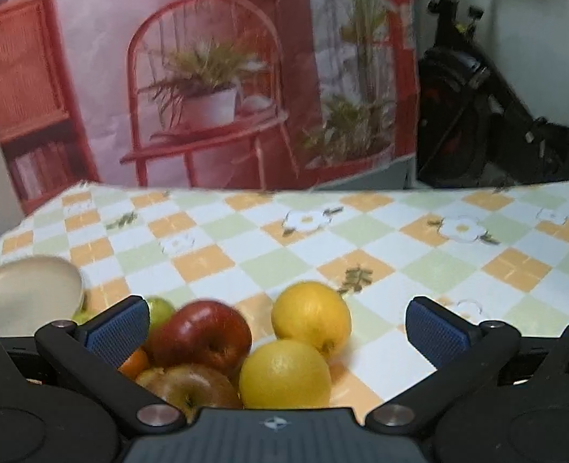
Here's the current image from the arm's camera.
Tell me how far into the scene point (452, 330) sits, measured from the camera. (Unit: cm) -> About 10.0 centimeters
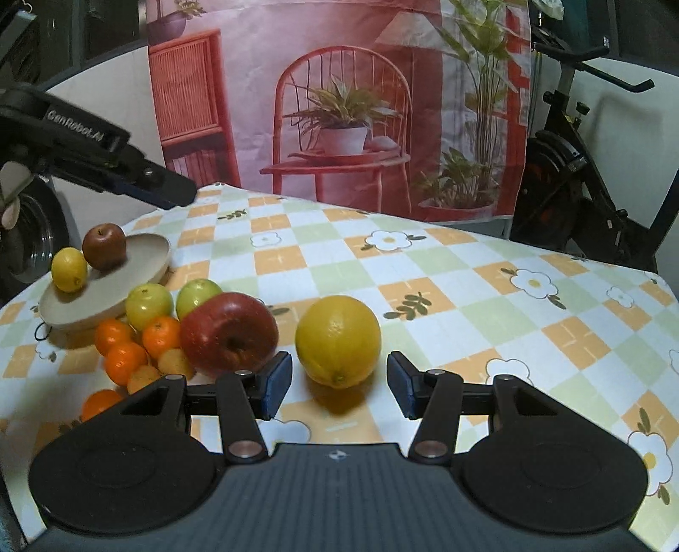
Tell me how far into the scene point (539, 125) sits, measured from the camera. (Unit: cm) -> About 99.0 centimeters
